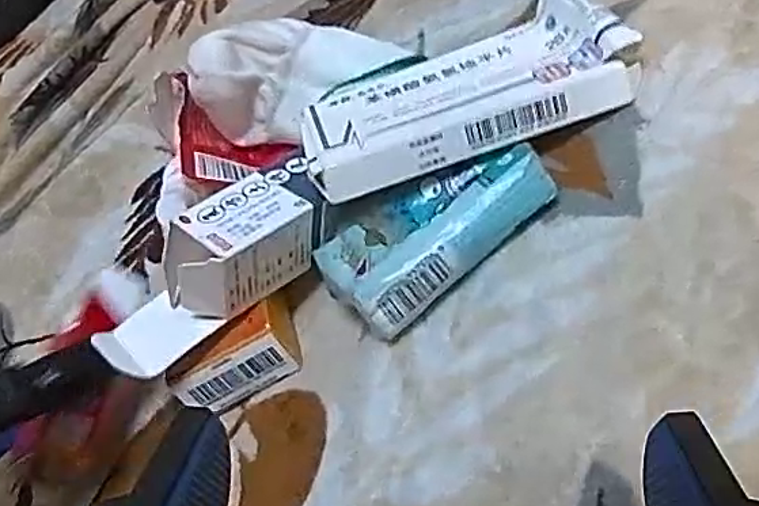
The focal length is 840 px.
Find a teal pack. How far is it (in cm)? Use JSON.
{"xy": [435, 242], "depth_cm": 26.0}
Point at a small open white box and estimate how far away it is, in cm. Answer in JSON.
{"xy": [239, 253], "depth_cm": 26.5}
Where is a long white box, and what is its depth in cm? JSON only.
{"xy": [478, 117], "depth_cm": 27.4}
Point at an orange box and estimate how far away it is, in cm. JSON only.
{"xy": [239, 362], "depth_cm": 28.5}
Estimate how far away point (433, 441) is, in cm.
23.4
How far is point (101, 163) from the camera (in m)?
0.483
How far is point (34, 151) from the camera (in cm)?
60.1
